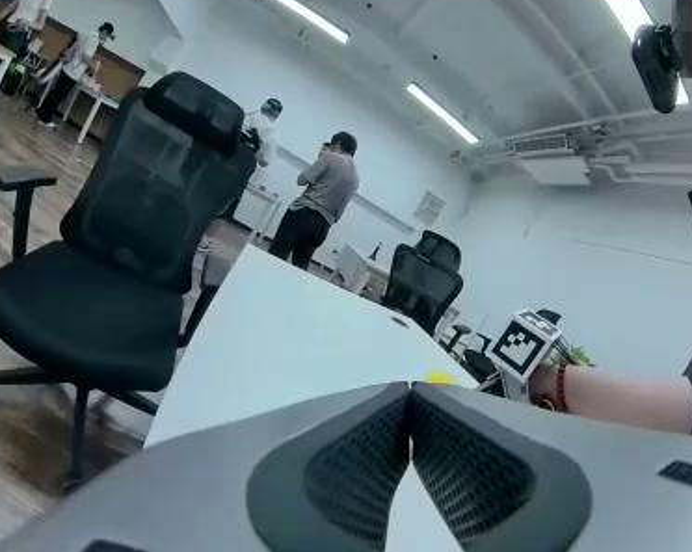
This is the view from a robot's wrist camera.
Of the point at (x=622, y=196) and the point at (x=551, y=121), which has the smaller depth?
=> the point at (x=622, y=196)
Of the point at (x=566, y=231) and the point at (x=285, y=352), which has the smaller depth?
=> the point at (x=285, y=352)
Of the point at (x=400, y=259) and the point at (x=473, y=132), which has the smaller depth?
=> the point at (x=400, y=259)
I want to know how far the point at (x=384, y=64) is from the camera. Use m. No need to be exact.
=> approx. 3.5 m
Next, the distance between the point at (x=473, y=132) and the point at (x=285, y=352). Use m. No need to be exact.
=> approx. 3.8 m
